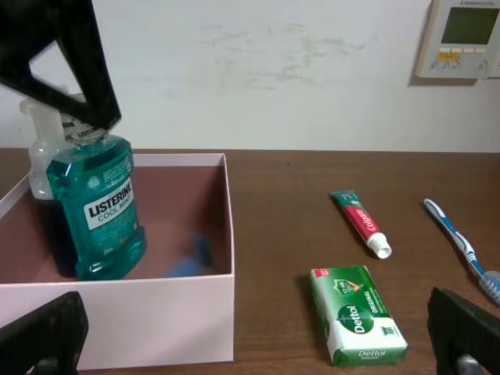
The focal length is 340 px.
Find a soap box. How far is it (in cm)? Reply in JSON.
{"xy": [363, 334], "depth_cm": 25.5}
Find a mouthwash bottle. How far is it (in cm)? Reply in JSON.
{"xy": [90, 170], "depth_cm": 26.2}
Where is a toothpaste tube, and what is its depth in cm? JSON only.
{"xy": [347, 199], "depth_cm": 45.9}
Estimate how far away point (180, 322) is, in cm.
22.7
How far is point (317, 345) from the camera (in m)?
0.277
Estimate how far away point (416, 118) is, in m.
0.628
